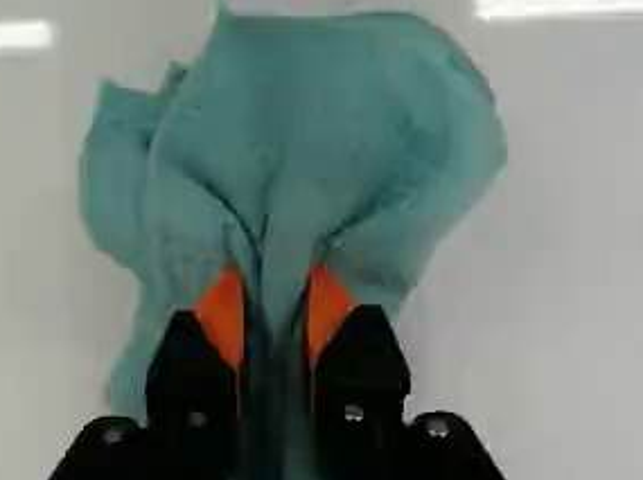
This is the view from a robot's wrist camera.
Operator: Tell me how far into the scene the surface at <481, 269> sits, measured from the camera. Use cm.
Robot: roughly 32.3 centimetres
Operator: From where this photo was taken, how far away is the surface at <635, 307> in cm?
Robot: roughly 33.1 centimetres
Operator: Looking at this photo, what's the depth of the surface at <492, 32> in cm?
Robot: roughly 32.1 centimetres
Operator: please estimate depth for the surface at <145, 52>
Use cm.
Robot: roughly 30.5 centimetres
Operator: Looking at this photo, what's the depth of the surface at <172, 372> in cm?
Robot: roughly 12.8 centimetres
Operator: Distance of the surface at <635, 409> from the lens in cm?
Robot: roughly 33.2 centimetres
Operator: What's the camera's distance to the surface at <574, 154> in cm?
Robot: roughly 32.6 centimetres
